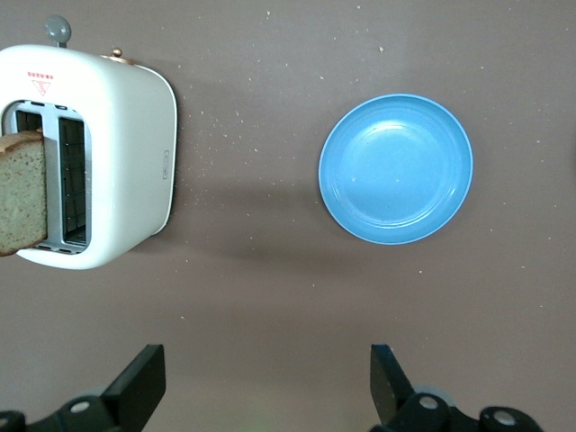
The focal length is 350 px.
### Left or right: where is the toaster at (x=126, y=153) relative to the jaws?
Left.

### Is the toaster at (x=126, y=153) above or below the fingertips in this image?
Above.

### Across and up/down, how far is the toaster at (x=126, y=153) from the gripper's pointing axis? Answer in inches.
Left: 6.2 inches and up: 4.4 inches.

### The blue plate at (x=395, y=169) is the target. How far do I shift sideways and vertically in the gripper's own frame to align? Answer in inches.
Right: 6.0 inches and up: 4.1 inches.

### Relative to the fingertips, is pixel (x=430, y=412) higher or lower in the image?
Lower.

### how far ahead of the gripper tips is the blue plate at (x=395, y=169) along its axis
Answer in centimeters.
31.8 centimeters.

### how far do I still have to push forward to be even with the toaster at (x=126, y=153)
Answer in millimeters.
199 millimeters.

